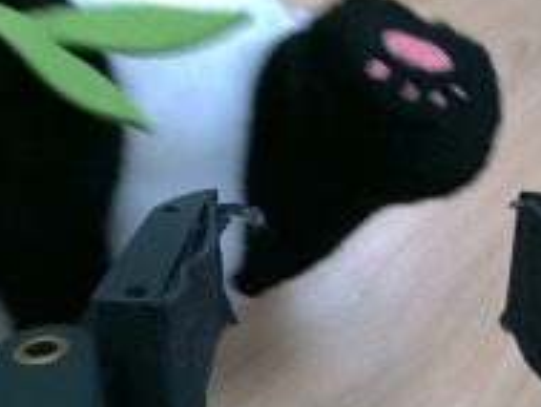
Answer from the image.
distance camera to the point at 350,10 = 13.2 centimeters.
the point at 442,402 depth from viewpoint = 20.2 centimeters.
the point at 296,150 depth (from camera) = 13.9 centimeters.
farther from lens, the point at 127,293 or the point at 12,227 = The point at 12,227.
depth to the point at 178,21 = 11.3 centimeters.
